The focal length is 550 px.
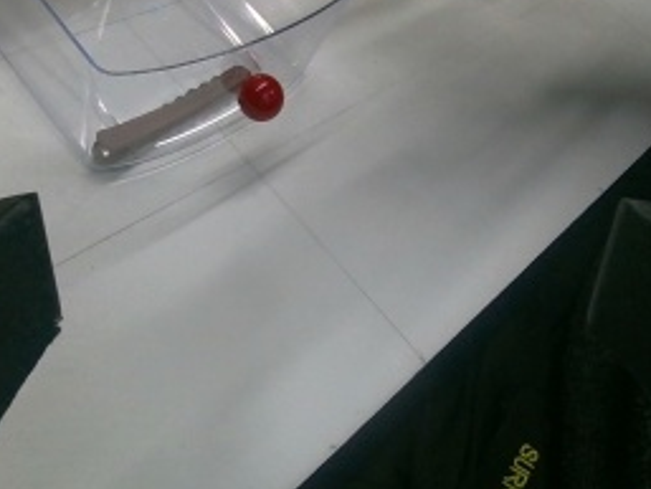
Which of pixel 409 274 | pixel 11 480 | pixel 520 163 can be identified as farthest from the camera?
pixel 520 163

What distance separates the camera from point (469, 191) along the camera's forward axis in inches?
10.30

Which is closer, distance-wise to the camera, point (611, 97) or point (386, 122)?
point (386, 122)

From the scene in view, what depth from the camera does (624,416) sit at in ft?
0.799

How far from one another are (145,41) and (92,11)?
28 millimetres

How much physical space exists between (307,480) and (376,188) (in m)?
0.125

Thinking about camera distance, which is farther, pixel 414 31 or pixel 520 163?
pixel 414 31

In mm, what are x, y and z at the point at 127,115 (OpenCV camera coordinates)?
(-81, -53, 221)

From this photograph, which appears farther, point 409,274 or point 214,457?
point 409,274

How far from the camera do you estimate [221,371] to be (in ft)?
0.594

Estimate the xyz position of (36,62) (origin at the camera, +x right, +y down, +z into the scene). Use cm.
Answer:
(-11.8, -7.5, 21.9)

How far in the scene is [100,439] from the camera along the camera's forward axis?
0.158m

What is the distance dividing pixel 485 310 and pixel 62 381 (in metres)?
0.163

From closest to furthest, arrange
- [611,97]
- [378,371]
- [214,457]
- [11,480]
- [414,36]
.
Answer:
1. [11,480]
2. [214,457]
3. [378,371]
4. [414,36]
5. [611,97]

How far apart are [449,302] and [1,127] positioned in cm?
18.7

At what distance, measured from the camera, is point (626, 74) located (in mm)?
357

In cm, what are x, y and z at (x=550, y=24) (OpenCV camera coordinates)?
(13.9, -13.7, 35.7)

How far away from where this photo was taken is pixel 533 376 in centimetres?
26.6

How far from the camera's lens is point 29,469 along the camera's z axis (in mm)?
148

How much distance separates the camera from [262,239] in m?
0.212

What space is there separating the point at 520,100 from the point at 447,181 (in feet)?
0.277

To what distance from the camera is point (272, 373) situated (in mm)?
187

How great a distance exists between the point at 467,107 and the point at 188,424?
0.690 ft
